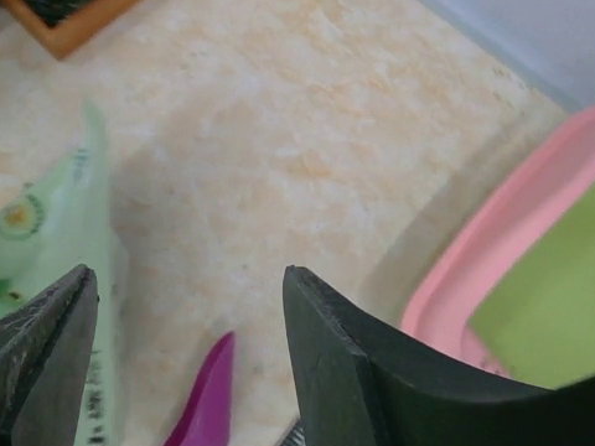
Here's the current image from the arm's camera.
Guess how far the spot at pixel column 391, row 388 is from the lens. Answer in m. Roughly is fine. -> ~0.07 meters
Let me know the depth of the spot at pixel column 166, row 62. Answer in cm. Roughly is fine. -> ~56 centimeters
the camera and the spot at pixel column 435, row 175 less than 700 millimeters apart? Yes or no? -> yes
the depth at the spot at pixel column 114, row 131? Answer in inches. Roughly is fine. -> ~21 inches
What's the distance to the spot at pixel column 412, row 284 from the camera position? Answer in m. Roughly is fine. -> ~0.55 meters
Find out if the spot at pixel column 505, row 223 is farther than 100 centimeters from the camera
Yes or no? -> no
